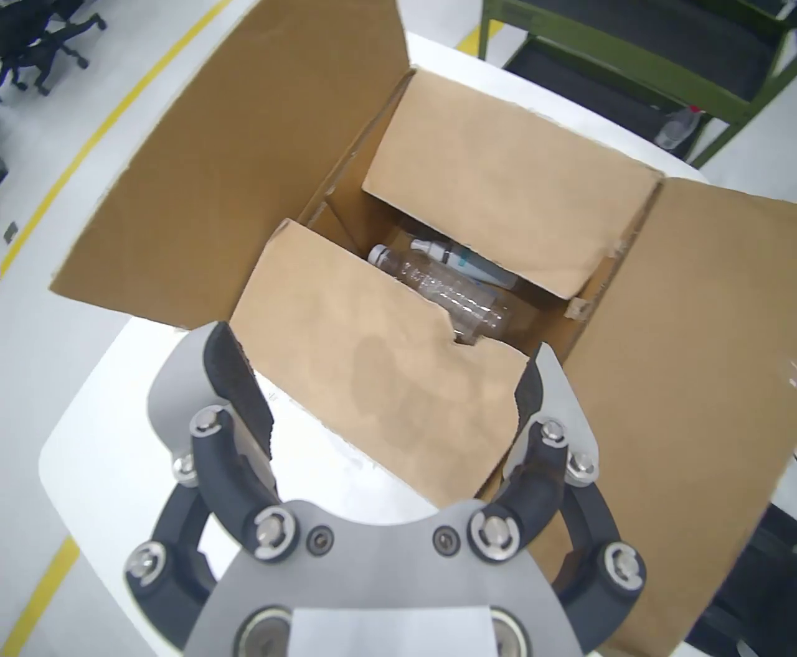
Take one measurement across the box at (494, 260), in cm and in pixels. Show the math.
Physical size ≈ 30.3 cm
Endpoints: (371, 455), (574, 135)
Size in the image = √((574 - 371)² + (455 - 135)²) = 379 px
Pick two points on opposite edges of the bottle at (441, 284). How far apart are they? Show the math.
Physical size ≈ 15.3 cm
Endpoints: (404, 252), (500, 337)
Size in the image = √((500 - 404)² + (337 - 252)²) = 128 px
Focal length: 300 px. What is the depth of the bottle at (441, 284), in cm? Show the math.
Depth = focal length × physical size / size in the image = 300 × 15.3 / 128 = 35.9 cm
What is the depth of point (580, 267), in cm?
24.3
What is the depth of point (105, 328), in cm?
122.5
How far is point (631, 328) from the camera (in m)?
0.191
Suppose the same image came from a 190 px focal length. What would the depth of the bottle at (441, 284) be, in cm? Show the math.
Depth = focal length × physical size / size in the image = 190 × 15.3 / 128 = 22.7 cm
